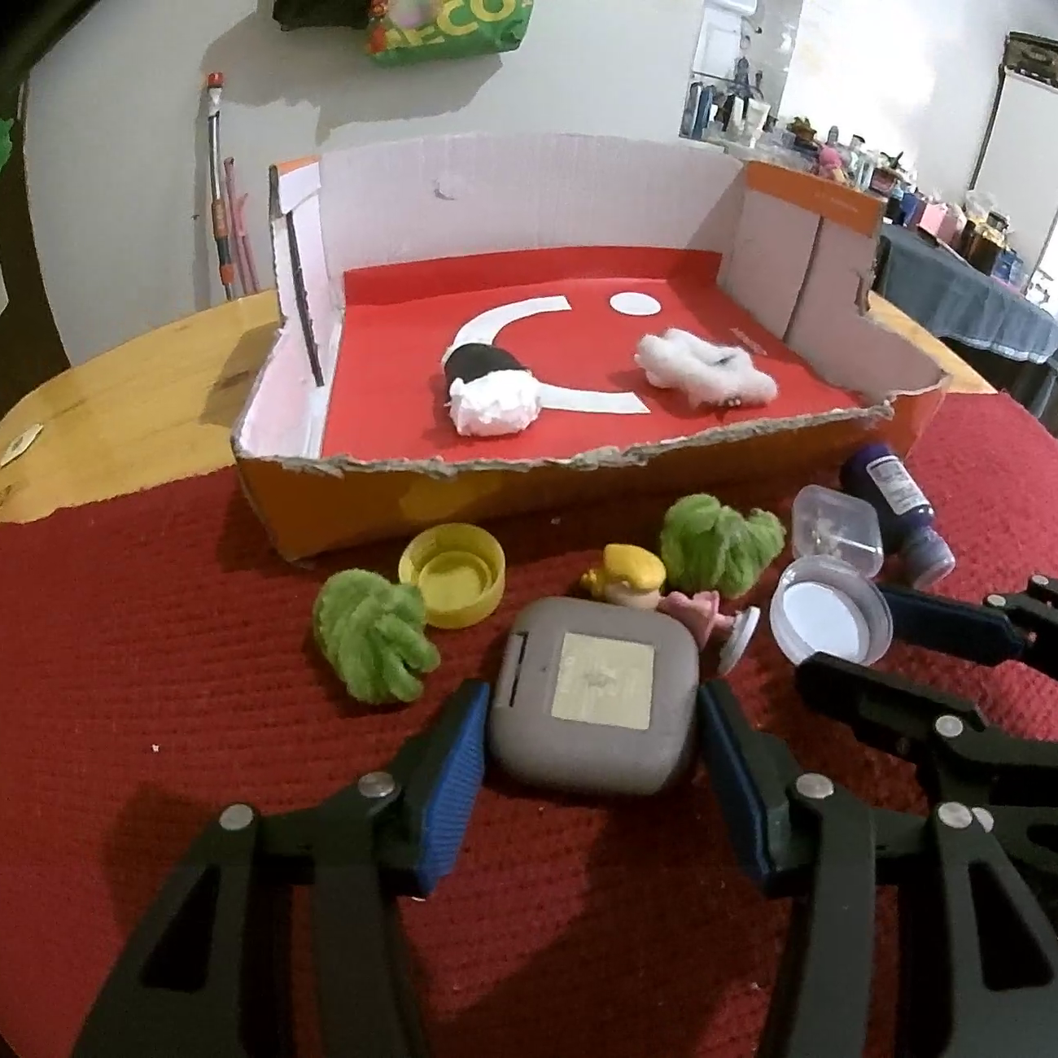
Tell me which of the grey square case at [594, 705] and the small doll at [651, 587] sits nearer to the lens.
The grey square case.

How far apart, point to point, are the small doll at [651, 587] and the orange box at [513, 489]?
Around 4.6 cm.

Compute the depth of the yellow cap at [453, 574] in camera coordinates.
Around 14.3 cm.

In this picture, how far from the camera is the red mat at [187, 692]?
Around 11.0 cm.

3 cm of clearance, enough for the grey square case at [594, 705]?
No.

